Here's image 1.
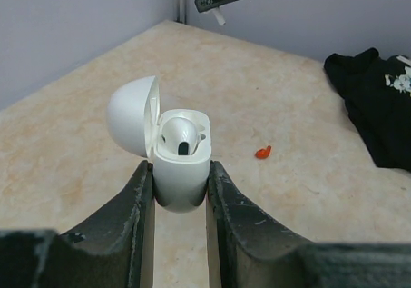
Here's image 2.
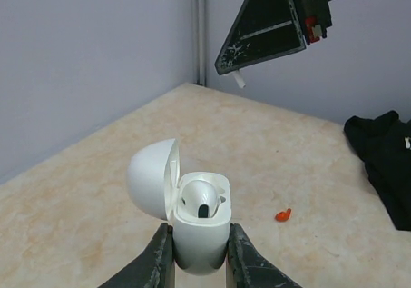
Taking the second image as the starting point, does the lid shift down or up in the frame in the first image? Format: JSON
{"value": "up"}

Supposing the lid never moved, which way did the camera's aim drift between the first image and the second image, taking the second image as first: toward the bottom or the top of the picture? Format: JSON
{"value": "the bottom"}

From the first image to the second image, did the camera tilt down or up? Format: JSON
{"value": "up"}

